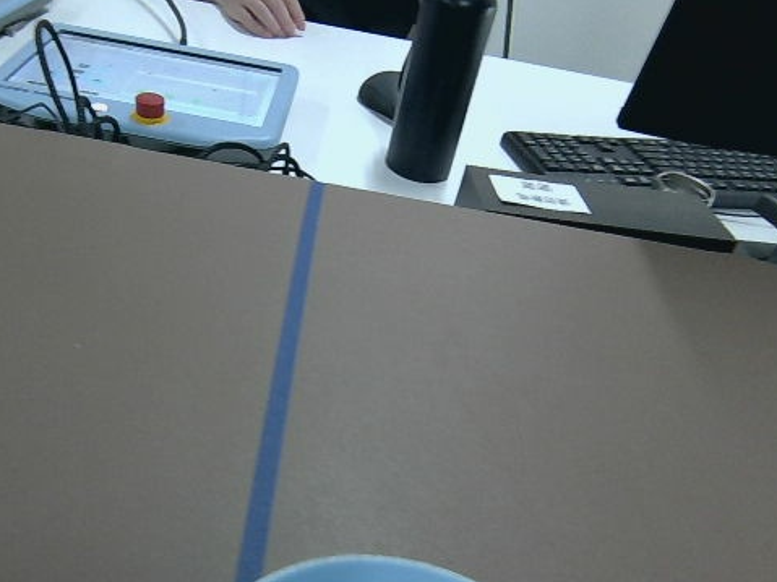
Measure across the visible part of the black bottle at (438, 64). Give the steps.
Actual size ≈ 6.5 cm
Edge pixels: (410, 57), (476, 74)
Size in pixels = √((476 − 410)² + (74 − 57)²) = 68 px
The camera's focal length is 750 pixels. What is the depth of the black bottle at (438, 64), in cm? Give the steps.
Depth = focal length × actual size / size in pixels = 750 × 6.5 / 68 = 71.7 cm
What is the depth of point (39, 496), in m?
0.299
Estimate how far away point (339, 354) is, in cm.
39.2
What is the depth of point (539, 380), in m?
0.400
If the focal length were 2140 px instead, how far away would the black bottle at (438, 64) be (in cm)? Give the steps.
Depth = focal length × actual size / size in pixels = 2140 × 6.5 / 68 = 204.6 cm
